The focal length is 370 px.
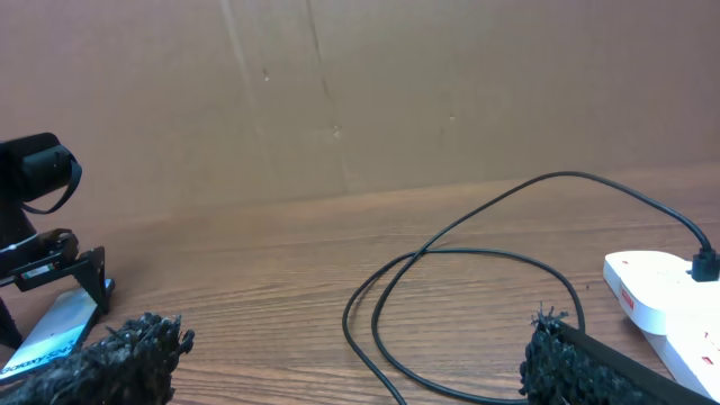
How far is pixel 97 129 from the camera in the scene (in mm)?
717

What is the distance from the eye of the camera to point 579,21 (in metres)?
0.488

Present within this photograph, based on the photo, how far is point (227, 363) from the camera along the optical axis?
354 millimetres

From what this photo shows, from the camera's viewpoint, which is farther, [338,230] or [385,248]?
[338,230]

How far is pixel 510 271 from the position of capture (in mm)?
396

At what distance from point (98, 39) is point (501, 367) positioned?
78.8 cm

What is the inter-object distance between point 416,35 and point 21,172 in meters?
0.525

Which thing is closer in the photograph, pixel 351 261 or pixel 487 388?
pixel 487 388

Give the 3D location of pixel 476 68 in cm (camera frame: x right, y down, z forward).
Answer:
(17.7, -19.7, 53.9)

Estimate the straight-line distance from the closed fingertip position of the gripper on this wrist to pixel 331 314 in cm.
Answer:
30.9

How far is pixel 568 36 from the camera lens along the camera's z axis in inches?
19.59

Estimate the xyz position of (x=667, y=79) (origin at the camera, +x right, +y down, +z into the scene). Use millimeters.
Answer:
(426, -167, 495)

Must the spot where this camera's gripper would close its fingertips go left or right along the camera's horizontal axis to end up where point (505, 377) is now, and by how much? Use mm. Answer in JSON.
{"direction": "right", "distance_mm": 118}

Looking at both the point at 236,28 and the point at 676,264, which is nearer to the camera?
the point at 676,264

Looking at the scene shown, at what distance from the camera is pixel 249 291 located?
1.492 ft

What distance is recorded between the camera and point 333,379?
1.032 ft

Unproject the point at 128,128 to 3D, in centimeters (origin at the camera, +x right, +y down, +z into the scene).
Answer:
(-44.1, -14.0, 70.1)

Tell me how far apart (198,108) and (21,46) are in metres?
0.357

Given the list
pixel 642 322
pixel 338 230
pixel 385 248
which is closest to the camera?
pixel 642 322

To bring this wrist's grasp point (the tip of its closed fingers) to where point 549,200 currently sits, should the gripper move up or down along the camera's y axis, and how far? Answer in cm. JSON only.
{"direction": "up", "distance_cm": 3.5}

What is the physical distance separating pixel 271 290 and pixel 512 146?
1.385 ft

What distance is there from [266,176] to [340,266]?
0.294 m

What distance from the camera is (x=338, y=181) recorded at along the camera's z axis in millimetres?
663

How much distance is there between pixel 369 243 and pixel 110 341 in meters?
0.435

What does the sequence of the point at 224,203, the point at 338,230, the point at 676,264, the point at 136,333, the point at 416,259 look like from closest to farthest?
the point at 136,333 < the point at 676,264 < the point at 416,259 < the point at 338,230 < the point at 224,203

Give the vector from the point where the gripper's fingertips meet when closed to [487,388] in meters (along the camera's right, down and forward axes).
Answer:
(0.102, 0.110, 0.186)

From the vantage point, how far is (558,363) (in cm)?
8.3
